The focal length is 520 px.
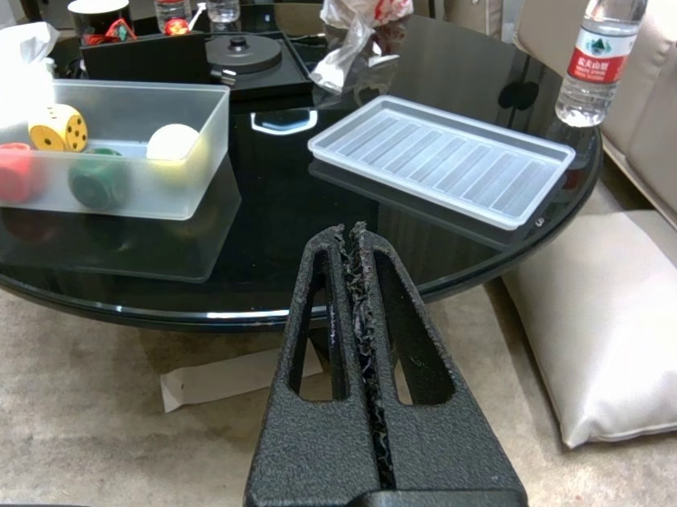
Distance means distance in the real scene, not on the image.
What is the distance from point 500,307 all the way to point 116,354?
724 mm

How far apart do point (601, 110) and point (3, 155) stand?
2.283 ft

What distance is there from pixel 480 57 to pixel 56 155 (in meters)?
0.691

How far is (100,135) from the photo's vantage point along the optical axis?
0.634 m

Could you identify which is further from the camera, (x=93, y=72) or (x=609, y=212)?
(x=609, y=212)

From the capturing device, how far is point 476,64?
0.859m

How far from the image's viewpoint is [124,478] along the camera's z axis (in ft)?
2.370

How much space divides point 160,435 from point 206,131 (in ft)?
1.654

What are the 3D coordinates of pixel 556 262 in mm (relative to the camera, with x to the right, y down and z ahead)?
(387, 17, 950)

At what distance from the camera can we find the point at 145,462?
74.3 cm

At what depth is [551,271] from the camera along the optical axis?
0.941 m

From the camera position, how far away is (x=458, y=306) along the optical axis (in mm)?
1013

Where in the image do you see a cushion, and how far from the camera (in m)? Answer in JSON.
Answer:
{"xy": [639, 326], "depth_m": 0.830}

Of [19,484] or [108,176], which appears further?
[19,484]

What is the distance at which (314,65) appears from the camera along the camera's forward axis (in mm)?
841

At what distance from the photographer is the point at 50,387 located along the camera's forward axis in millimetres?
834

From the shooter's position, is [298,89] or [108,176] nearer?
[108,176]

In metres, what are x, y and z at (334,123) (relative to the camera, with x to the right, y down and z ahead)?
(-0.007, -0.173, 0.695)
